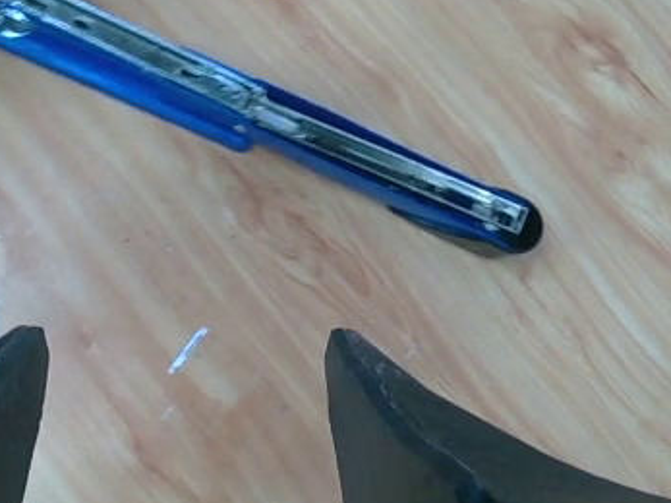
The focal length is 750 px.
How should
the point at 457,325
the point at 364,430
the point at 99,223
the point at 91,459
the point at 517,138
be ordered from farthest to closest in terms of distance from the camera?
the point at 517,138 > the point at 457,325 > the point at 99,223 > the point at 91,459 > the point at 364,430

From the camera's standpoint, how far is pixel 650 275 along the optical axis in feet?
1.29

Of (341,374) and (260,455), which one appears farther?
(260,455)

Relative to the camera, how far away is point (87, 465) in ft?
1.06

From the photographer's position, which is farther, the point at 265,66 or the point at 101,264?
the point at 265,66

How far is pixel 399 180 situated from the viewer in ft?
1.15

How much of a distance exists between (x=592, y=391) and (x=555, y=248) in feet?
0.23

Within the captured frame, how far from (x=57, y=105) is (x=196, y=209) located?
0.09m

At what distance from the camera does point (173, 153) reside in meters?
0.36

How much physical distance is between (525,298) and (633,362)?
0.06 metres

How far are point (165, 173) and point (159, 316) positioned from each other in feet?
0.23

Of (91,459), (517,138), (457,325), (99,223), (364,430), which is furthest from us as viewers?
(517,138)

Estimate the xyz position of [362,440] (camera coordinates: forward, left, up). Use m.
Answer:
(0.118, -0.004, -0.029)

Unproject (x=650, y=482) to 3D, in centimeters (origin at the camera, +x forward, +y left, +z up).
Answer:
(37.2, -14.3, -10.7)

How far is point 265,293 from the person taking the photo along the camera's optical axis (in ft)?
1.16

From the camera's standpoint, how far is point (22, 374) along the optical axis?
0.12 metres

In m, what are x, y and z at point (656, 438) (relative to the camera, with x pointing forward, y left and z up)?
(0.377, -0.148, -0.087)

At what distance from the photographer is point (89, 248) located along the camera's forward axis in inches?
13.48

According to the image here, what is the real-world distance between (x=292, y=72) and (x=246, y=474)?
196 millimetres

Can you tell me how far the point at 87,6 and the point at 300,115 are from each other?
0.363 feet

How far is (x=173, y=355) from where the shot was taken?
0.34 m

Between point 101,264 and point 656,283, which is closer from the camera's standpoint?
point 101,264

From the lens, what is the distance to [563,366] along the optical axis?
1.231 ft
